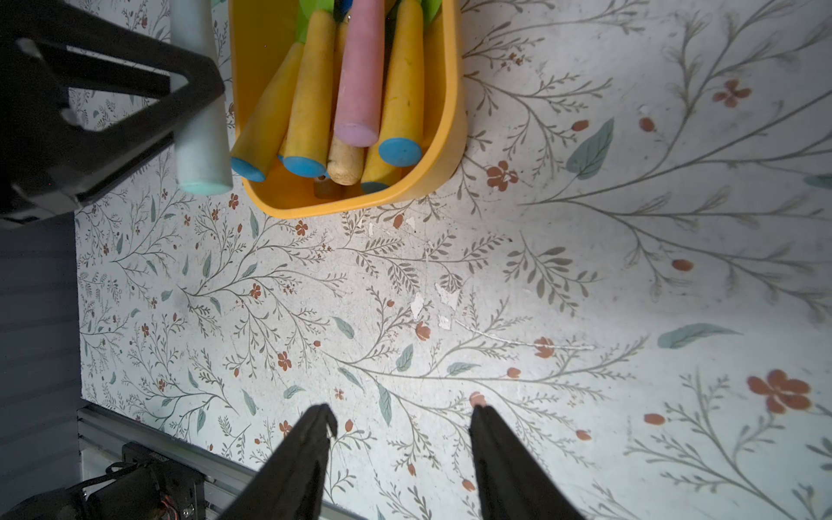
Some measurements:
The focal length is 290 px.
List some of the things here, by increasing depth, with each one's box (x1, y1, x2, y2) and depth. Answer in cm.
- pink chalk stick: [334, 0, 385, 147]; 16.2 cm
- yellow handle with blue end: [361, 0, 441, 193]; 16.5 cm
- yellow handle with blue end: [283, 0, 336, 178]; 17.8 cm
- yellow handle with blue end: [231, 42, 304, 182]; 19.5 cm

